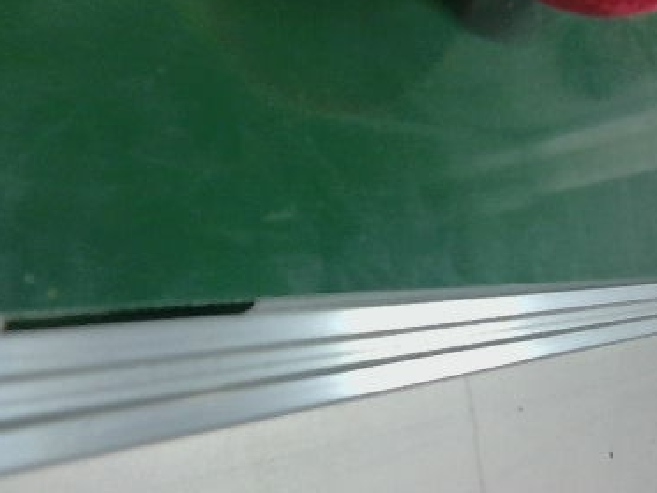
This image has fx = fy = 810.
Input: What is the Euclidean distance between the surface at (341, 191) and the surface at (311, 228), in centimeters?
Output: 1.3 centimeters
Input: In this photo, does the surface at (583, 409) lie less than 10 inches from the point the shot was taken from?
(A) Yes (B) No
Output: (B) No
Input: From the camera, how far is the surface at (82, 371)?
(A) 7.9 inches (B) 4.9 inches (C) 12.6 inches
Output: (B) 4.9 inches
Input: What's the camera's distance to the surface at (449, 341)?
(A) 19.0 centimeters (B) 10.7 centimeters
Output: (A) 19.0 centimeters
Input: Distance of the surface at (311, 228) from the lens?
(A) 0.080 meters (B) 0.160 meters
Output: (B) 0.160 meters
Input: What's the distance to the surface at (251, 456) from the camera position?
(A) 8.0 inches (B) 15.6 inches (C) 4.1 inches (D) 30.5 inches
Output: (B) 15.6 inches
